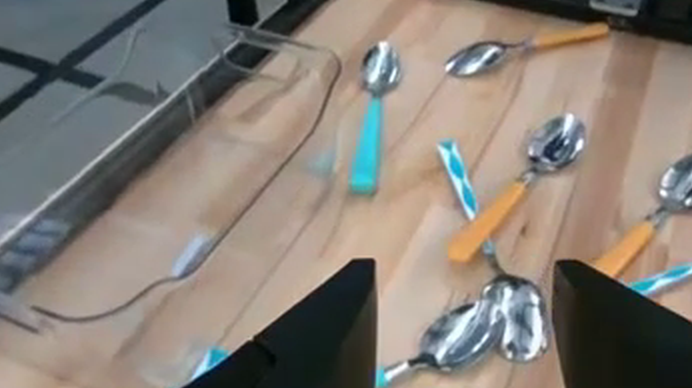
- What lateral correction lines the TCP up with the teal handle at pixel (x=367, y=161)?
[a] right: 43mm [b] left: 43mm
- [b]
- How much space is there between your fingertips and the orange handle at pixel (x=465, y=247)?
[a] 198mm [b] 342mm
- [b]
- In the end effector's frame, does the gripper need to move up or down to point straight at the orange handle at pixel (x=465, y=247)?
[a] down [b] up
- [a]
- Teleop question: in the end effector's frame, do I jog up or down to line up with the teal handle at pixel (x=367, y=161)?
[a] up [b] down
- [b]
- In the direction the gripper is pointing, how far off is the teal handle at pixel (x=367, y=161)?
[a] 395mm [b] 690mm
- [a]
